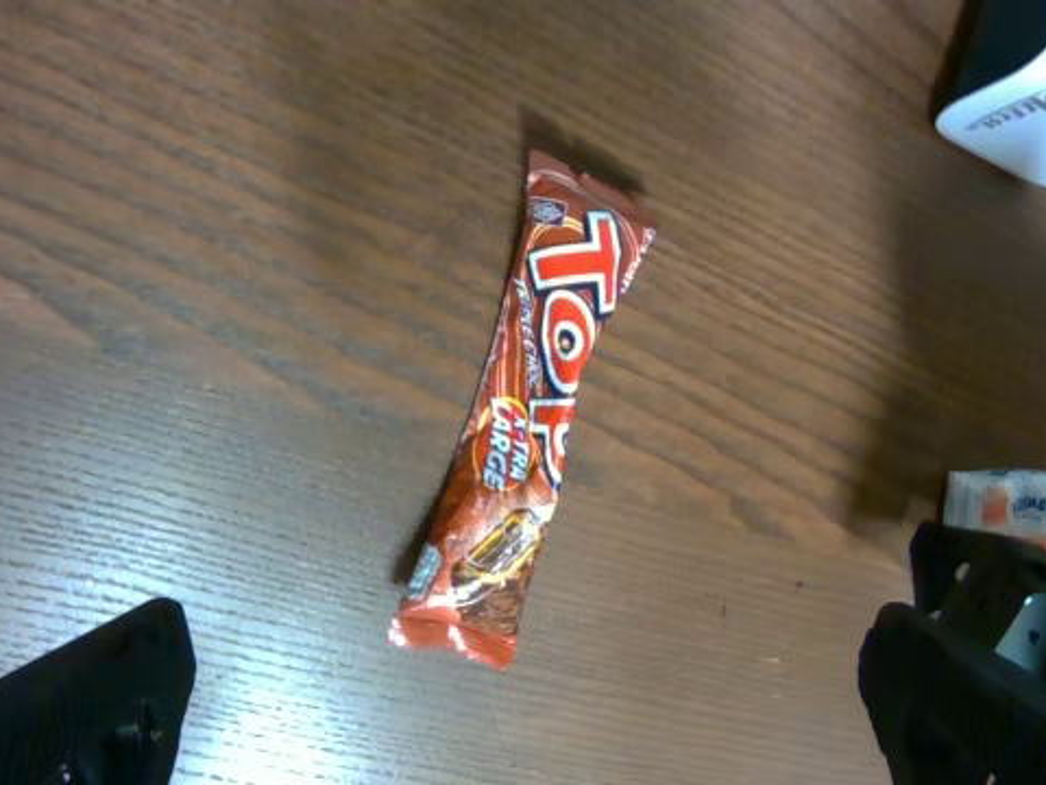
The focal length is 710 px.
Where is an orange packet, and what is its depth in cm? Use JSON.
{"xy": [587, 236], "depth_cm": 22.4}
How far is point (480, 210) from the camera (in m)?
0.25
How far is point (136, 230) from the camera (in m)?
0.22
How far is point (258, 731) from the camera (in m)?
0.25
